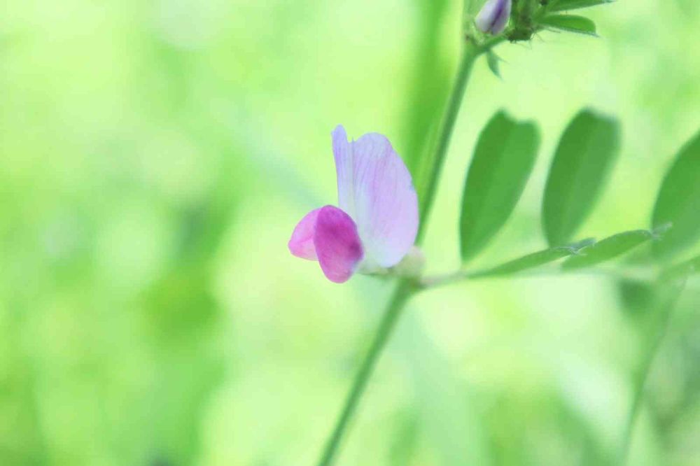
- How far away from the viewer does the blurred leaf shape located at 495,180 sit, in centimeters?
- 14.6cm.
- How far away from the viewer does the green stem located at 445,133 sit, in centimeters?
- 13.4cm.
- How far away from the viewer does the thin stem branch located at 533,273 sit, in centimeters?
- 14.6cm.
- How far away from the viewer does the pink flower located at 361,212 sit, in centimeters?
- 13.0cm.
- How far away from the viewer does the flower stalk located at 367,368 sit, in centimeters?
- 15.1cm.
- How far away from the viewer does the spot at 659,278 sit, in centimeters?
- 15.5cm.
